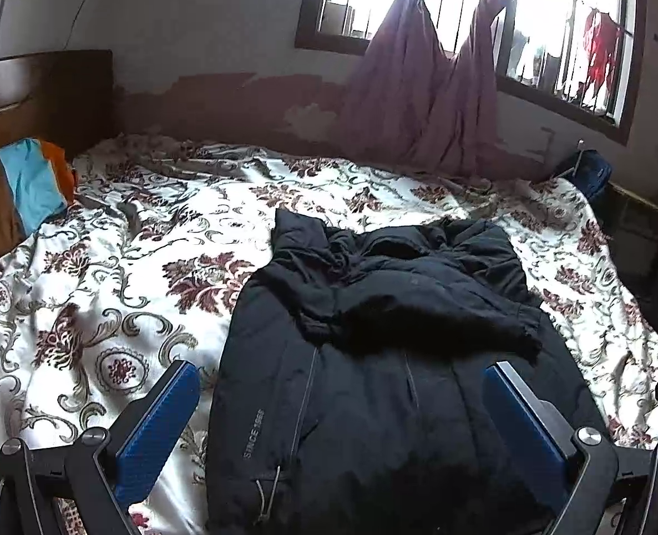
- Determine the distance from the spot at pixel (486, 527) to the black padded jacket seen at (391, 380). I need it in centimetres. A rough figure will do.
- Approx. 21 cm.
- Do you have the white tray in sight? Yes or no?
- No.
